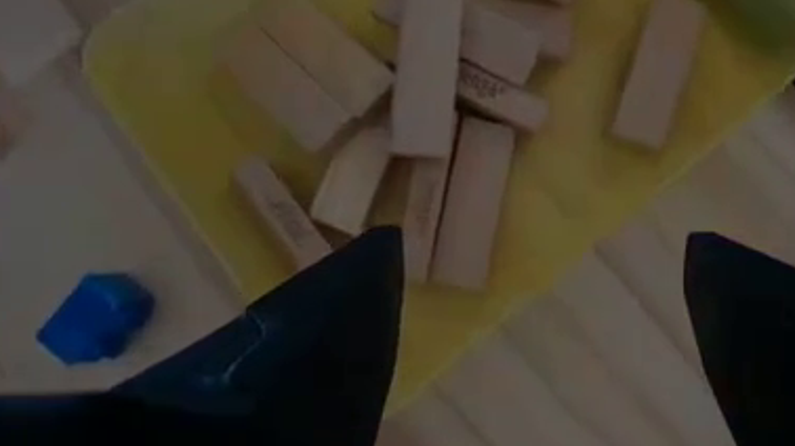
**Which way — right or left — should the gripper move to line up with the pale wooden block seen at [432, 7]?
1. left
2. right**
1

**Quick check: is the hand left or right of the tan wooden block seen at [358, 167] in the frame?
1. left
2. right**
2

**The tan wooden block seen at [358, 167] doesn't move. Which direction in the frame, up or down, does the pale wooden block seen at [432, 7] have to travel to reach it?
1. up
2. down**
2

